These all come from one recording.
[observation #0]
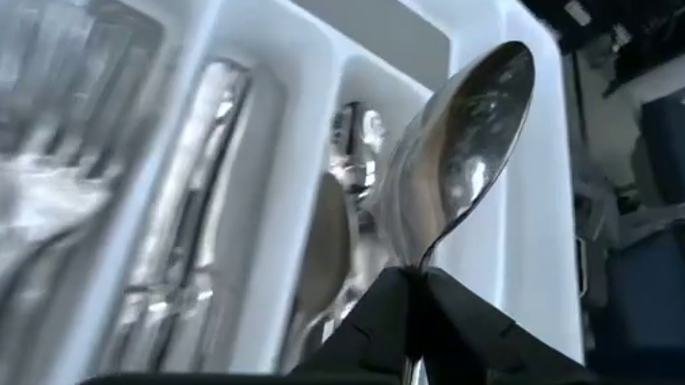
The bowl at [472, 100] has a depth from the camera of 11 centimeters.
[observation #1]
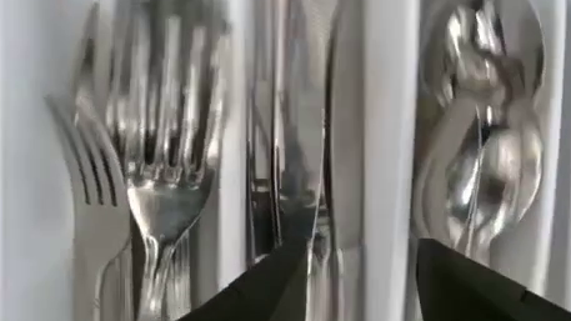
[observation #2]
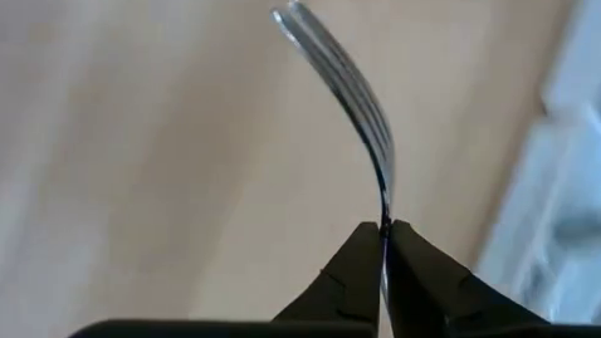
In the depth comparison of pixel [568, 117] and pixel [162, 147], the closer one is pixel [162, 147].
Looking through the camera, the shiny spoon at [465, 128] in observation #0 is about 11 centimeters away.
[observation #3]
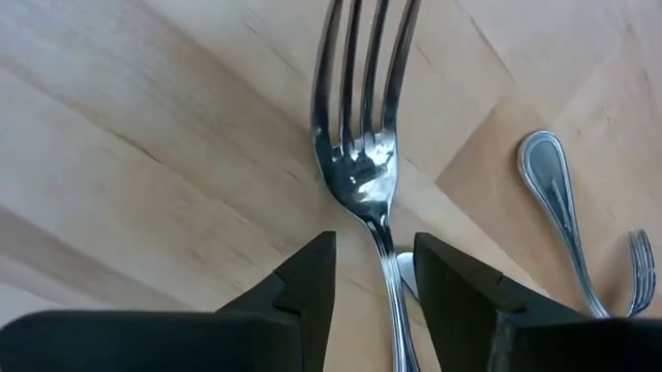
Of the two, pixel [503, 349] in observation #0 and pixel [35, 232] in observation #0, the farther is pixel [35, 232] in observation #0.
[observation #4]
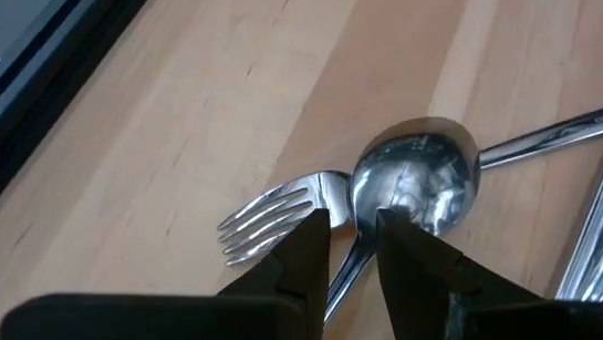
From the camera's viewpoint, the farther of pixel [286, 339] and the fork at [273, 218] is the fork at [273, 218].
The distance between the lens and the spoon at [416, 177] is 11 centimeters.
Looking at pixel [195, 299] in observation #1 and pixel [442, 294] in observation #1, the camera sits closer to pixel [442, 294] in observation #1.
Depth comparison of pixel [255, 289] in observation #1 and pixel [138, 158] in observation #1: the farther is pixel [138, 158] in observation #1.
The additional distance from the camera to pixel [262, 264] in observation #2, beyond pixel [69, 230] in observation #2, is 4 centimeters.
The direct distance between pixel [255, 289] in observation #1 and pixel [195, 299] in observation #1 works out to 8 centimeters.
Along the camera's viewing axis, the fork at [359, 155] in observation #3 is 11 centimeters out.
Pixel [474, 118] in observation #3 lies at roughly 12 centimeters from the camera.
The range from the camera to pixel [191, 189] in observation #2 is 20 centimeters.
